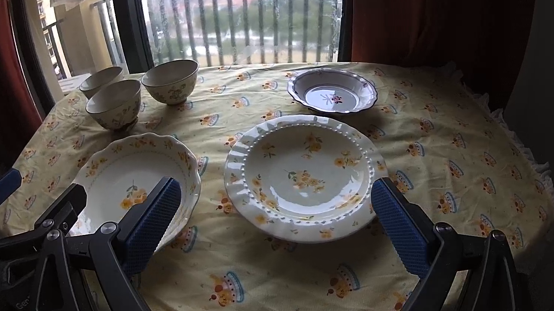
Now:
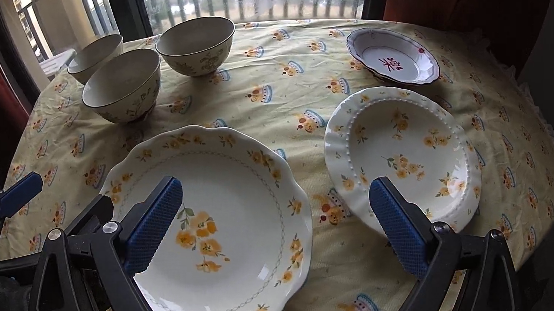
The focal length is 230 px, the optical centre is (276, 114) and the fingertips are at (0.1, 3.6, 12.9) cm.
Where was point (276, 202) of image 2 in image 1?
[186, 186]
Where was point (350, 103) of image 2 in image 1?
[263, 126]
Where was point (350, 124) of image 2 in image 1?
[256, 140]
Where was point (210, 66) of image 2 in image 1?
[176, 97]
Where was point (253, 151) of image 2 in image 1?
[181, 152]
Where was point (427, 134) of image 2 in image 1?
[339, 156]
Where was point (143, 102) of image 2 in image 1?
[124, 116]
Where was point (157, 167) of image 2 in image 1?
[124, 158]
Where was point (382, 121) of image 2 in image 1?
[294, 142]
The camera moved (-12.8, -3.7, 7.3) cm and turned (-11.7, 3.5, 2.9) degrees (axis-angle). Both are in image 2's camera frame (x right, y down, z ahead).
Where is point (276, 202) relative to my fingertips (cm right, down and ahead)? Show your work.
Match in image 1: (186, 186)
Lens distortion: too large to triangulate
Estimated depth ≈ 19.9 cm
Right of the camera ≈ 0.0 cm
Down from the camera ≈ 8.1 cm
Offset = (right, down, depth) - fingertips = (0.0, 8.1, 19.9) - (0.1, 3.6, 12.9) = (-0.1, 4.5, 7.0) cm
Is that point where the fingertips would close? no
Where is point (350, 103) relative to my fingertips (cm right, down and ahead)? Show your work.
Match in image 1: (263, 126)
Lens distortion: small
Corrected for the turn = (263, 126) rotated by (11.7, -3.5, -2.9) degrees = (248, 80)
Disparity in x = 248 - 350 = -102 px
Pixels from centre = 248 - 276 = -28 px
Depth = (focal length × move right - pixels from centre × move ahead) / disparity = (230 × (-12.8) - (-28) × 7.3) / (-102) = (-2944 - (-204.4)) / (-102) = -2739.6 / (-102) = 26.9 cm
Right of the camera ≈ 9.1 cm
Down from the camera ≈ -1.3 cm
Offset = (right, down, depth) - fingertips = (9.1, -1.3, 26.9) - (0.1, 3.6, 12.9) = (9.0, -4.9, 14.0) cm
Is that point where the fingertips would close? no
